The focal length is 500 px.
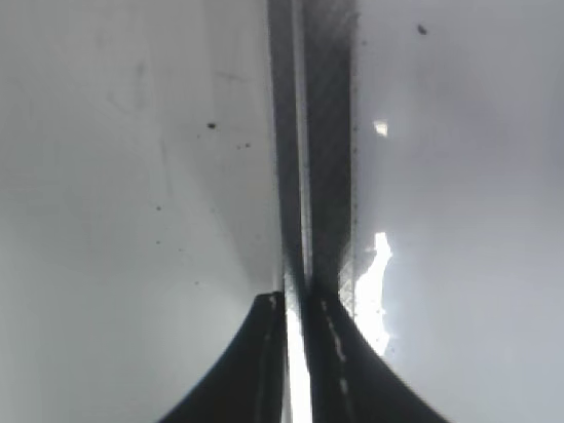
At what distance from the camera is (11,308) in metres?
0.135

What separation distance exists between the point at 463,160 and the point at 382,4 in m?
0.038

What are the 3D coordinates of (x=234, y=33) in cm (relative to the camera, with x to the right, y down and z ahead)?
(-1.0, -3.7, 10.4)

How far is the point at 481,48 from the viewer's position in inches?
4.06

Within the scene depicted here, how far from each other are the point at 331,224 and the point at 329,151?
0.018m

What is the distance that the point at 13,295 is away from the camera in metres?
0.133

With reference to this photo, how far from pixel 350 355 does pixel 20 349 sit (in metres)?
0.099

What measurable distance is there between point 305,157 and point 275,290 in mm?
37

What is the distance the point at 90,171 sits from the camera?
117 millimetres

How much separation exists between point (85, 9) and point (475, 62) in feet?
0.264

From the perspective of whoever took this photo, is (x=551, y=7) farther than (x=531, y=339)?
No

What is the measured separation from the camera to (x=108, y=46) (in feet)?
0.348

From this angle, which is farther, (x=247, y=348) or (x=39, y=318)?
(x=39, y=318)

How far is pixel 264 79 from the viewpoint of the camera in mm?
107

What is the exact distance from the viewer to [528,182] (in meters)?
0.115

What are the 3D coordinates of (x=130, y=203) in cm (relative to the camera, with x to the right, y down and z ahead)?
(-3.6, -0.2, 12.1)

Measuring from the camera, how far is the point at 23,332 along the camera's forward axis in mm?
138

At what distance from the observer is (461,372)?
5.35 inches

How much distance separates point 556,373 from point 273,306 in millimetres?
82

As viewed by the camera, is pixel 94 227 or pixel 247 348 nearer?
pixel 247 348

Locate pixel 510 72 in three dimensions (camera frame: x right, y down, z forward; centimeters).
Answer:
(4.7, -2.9, 10.5)
